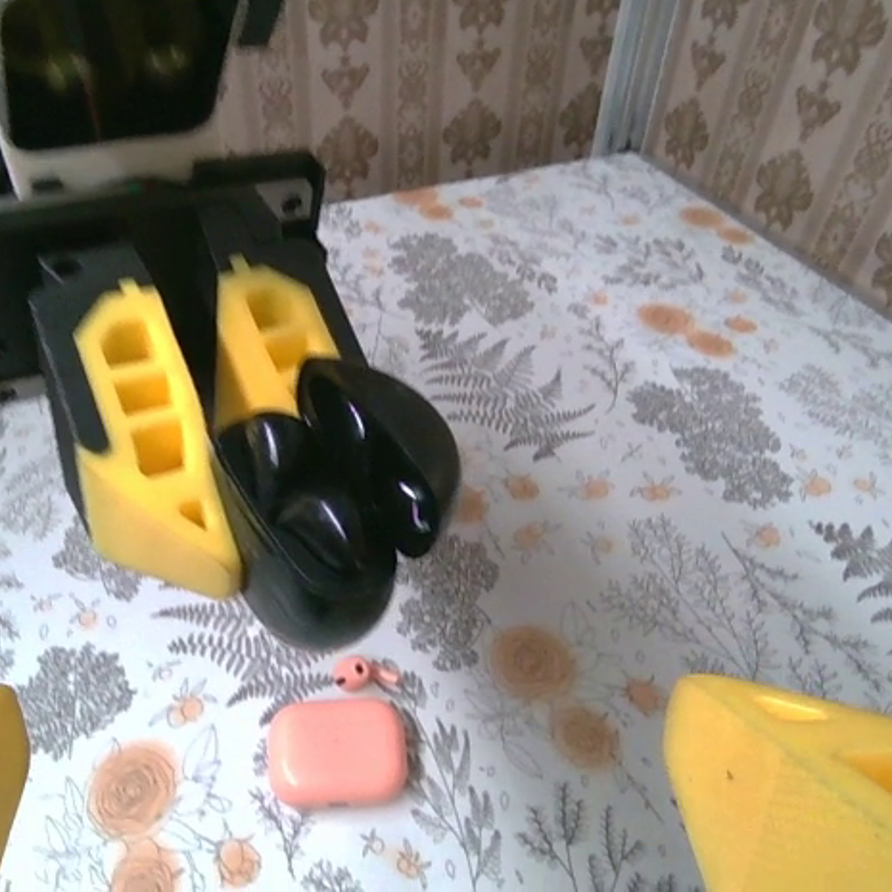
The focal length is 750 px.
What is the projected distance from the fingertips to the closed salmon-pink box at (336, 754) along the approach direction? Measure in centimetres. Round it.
That'd be 16 cm.

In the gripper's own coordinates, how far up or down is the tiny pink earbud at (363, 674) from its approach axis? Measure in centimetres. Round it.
Go 18 cm down.

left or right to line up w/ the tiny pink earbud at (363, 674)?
I'm going with right.

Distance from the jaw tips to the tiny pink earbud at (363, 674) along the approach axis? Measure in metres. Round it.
Estimated 0.20 m.

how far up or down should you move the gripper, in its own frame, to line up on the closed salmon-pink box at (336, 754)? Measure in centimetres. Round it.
Shift 19 cm down.

